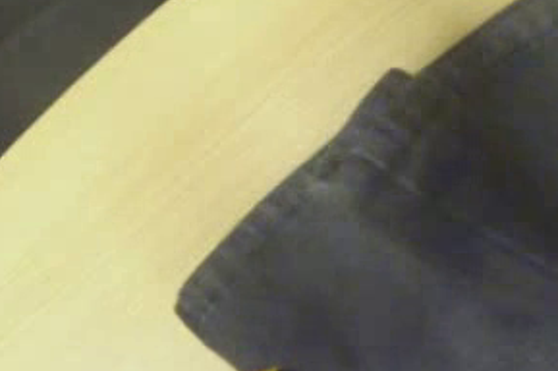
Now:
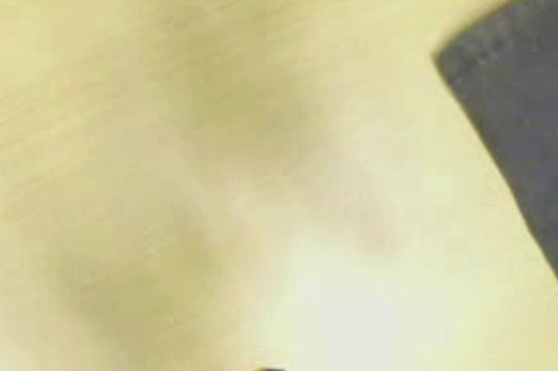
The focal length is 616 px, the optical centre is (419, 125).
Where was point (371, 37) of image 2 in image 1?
[147, 268]
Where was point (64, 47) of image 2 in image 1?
out of view
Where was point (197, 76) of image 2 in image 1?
[30, 321]
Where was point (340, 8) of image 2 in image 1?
[113, 242]
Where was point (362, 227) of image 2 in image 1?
out of view
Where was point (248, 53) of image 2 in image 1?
[56, 297]
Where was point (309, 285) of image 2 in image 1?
out of view
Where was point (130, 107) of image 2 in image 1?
out of view
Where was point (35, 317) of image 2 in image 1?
out of view
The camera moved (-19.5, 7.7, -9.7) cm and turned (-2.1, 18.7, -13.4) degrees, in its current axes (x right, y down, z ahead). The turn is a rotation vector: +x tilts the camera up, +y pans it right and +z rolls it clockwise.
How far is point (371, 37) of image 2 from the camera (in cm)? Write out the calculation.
Match in image 1: (147, 268)
Lens distortion: too large to triangulate
Estimated depth ~ 30.7 cm
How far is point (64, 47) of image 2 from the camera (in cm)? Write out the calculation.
Match in image 1: out of view, so can't triangulate
Estimated depth ~ 26.5 cm
